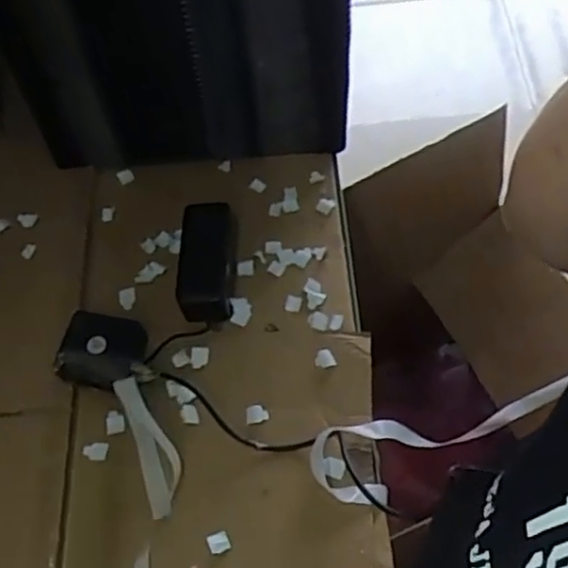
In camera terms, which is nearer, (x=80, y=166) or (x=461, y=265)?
(x=80, y=166)

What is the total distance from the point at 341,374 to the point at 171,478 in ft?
0.648

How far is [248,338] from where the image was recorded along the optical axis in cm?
72.6

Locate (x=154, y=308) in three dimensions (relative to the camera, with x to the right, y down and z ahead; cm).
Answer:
(-14.5, 2.8, 75.5)

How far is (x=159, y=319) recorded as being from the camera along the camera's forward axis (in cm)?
75.0

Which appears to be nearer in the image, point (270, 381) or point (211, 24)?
point (270, 381)

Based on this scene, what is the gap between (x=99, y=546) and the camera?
610 mm

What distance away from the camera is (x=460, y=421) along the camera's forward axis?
1.231 m

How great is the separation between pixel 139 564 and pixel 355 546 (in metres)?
0.197

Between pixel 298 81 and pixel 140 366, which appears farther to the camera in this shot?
pixel 298 81

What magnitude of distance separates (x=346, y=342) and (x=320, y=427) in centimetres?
9.5

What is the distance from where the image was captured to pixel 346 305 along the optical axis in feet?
2.415

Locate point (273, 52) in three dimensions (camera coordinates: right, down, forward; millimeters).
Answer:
(-13, -285, 857)

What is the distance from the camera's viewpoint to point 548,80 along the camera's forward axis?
5.774ft

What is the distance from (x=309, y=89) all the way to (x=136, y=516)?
0.572 metres

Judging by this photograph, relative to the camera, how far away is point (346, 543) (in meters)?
0.614

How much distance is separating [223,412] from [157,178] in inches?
12.86

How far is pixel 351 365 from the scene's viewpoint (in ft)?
2.279

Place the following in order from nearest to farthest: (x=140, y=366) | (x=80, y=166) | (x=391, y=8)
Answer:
1. (x=140, y=366)
2. (x=80, y=166)
3. (x=391, y=8)

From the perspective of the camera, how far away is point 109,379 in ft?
2.232

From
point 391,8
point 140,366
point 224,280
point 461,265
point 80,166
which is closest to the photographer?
point 140,366

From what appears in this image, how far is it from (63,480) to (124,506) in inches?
3.02

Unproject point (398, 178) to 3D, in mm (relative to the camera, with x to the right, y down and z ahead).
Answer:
(156, -143, 943)
